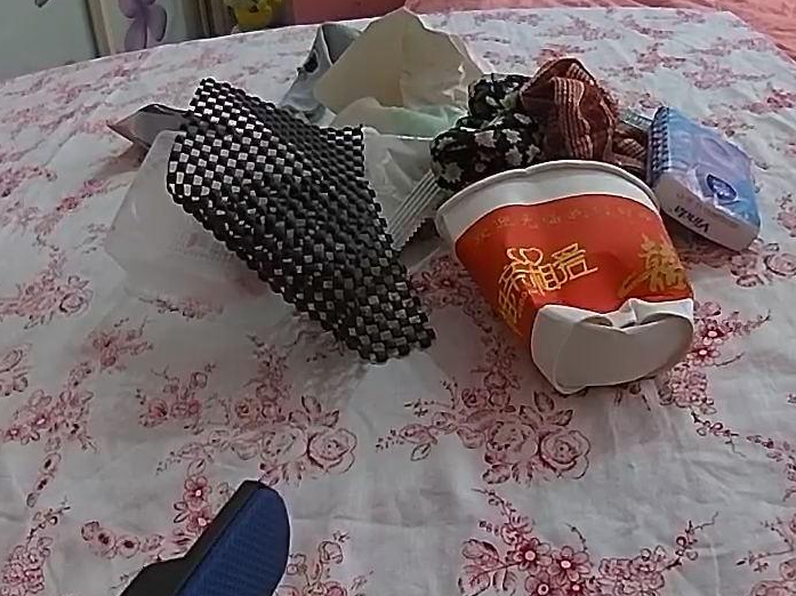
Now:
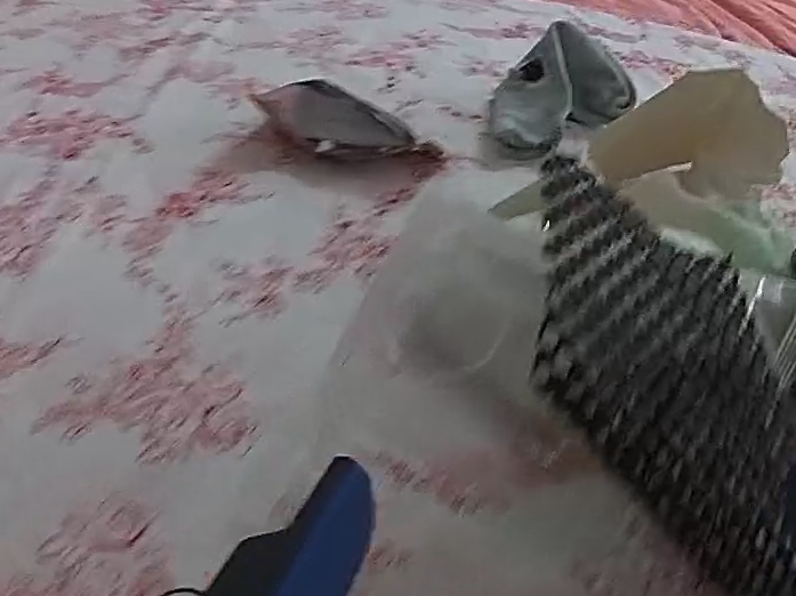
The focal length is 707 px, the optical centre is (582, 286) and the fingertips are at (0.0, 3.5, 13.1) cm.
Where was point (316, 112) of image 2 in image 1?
[156, 126]
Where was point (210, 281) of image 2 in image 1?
[80, 236]
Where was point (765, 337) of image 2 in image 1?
[389, 171]
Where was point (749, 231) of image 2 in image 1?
[429, 120]
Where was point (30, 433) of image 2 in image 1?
out of view
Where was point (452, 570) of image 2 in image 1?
[177, 347]
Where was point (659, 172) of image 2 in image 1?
[362, 99]
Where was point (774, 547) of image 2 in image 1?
[390, 309]
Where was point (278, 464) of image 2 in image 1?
[97, 313]
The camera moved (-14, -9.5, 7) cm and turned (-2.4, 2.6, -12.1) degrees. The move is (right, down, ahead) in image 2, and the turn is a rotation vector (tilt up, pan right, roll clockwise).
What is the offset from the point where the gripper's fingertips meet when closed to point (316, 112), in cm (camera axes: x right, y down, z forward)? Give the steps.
Same point in image 1: (156, 126)
Lens distortion: too large to triangulate
Depth by eye ≈ 28.1 cm
Right of the camera ≈ -11.4 cm
Down from the camera ≈ -7.5 cm
Offset = (right, down, depth) − fingertips = (-11.4, -7.5, 28.1) − (0.0, 3.5, 13.1) = (-11.4, -11.0, 15.0) cm
Between the fingers? no
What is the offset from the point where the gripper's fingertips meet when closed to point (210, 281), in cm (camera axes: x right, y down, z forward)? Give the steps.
Same point in image 1: (80, 236)
Lens distortion: too large to triangulate
Depth by eye ≈ 22.3 cm
Right of the camera ≈ -13.0 cm
Down from the camera ≈ -0.2 cm
Offset = (right, down, depth) − fingertips = (-13.0, -0.2, 22.3) − (0.0, 3.5, 13.1) = (-13.0, -3.7, 9.2) cm
Between the fingers? no
